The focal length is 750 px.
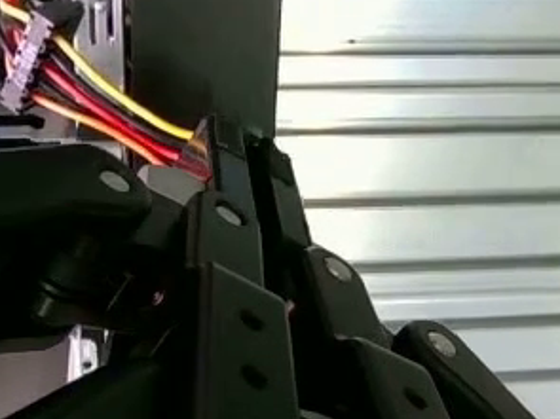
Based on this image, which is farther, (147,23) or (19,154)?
(147,23)

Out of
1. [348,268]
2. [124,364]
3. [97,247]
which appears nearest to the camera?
[124,364]

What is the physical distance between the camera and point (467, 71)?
1.264 feet

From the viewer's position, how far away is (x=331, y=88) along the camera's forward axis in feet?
1.228

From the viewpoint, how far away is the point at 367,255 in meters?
0.419

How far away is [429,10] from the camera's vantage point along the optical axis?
0.368 m

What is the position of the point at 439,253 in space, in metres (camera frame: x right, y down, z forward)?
(0.086, 0.024, 0.427)

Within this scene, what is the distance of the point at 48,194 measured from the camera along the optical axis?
102mm

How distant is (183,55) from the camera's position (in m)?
0.176

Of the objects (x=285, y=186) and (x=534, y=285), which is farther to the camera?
(x=534, y=285)

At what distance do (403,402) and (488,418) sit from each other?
0.020 m

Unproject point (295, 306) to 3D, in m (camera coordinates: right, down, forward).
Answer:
(0.002, 0.016, 0.124)

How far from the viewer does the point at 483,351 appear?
461 mm

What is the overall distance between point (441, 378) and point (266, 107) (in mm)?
90

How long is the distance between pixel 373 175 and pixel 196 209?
11.14 inches

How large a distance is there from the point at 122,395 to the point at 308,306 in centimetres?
4.5

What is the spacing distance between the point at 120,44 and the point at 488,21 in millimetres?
248

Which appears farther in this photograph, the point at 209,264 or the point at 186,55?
the point at 186,55

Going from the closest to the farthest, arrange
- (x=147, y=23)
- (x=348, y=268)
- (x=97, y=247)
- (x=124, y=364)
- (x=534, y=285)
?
1. (x=124, y=364)
2. (x=97, y=247)
3. (x=348, y=268)
4. (x=147, y=23)
5. (x=534, y=285)

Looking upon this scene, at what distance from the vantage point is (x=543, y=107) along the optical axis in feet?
1.319

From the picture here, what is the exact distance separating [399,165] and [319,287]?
0.925ft

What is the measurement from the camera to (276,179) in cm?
15.5

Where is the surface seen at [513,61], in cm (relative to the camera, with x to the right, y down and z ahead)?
(11.3, -7.3, 38.8)
